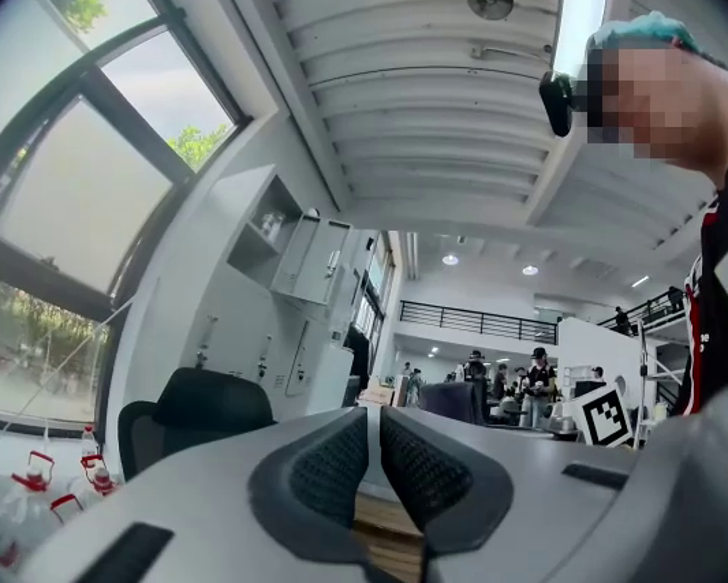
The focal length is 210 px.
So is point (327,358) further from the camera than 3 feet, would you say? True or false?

True.

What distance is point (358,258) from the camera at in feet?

10.4 feet.

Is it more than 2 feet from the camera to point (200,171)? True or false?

True.

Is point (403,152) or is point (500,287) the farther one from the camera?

Point (500,287).

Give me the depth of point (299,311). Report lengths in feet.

3.6 feet.

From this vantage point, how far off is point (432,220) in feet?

6.6 feet.

